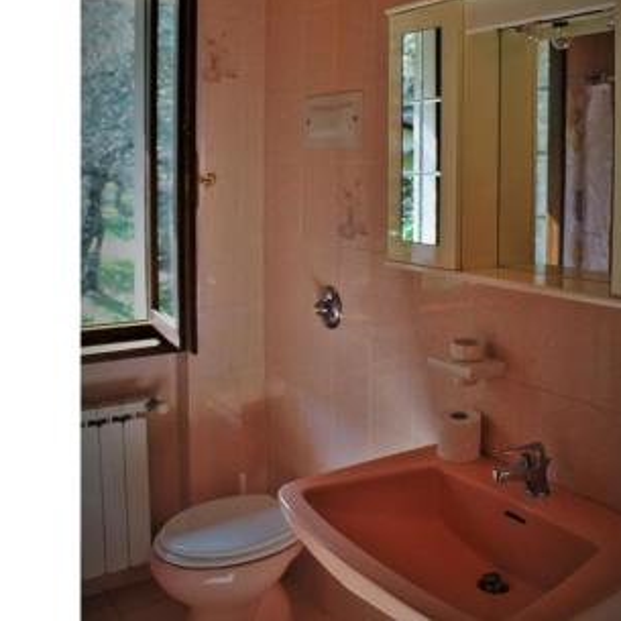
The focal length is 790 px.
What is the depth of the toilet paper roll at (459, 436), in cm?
162.8
